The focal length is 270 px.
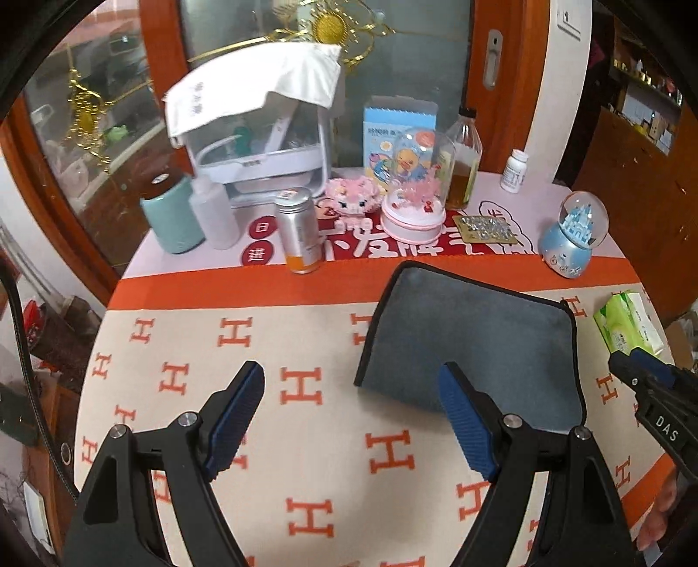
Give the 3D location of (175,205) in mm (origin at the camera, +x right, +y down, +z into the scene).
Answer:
(-276, -145, 350)

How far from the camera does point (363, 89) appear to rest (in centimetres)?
45.9

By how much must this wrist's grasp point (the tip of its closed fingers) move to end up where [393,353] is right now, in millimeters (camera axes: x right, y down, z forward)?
(49, 26, 148)

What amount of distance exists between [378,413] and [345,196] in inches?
11.96

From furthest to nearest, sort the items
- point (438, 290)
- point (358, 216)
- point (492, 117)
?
point (492, 117) > point (358, 216) > point (438, 290)

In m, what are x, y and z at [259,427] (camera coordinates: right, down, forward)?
(-0.095, 0.143, 0.256)

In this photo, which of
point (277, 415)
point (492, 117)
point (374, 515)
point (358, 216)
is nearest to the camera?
point (374, 515)

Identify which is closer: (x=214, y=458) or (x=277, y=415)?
(x=214, y=458)

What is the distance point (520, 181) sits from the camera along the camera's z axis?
487 millimetres

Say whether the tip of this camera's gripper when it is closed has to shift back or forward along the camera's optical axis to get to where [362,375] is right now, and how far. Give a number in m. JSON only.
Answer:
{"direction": "forward", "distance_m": 0.129}

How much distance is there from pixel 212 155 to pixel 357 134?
337 millimetres

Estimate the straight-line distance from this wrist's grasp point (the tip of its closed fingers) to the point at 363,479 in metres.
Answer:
0.18

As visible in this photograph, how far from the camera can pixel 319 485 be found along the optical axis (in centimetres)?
22.0

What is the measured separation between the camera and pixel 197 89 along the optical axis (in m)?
0.28

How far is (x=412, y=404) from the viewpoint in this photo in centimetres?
25.2

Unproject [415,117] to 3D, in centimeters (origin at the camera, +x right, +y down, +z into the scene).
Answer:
(11.0, -29.0, 35.7)

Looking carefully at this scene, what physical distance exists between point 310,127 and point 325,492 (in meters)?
0.50

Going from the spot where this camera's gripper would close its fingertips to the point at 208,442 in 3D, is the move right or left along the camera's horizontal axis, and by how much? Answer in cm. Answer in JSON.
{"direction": "left", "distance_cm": 4.2}

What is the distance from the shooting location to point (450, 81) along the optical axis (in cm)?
42.9

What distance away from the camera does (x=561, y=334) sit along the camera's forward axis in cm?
28.6

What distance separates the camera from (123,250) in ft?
2.64

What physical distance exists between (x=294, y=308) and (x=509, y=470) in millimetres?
317

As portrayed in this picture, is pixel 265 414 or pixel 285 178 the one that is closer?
pixel 265 414

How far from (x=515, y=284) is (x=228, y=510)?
1.605 feet

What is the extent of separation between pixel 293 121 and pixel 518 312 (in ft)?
1.47

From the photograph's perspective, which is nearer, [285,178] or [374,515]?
[374,515]

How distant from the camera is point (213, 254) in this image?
418 millimetres
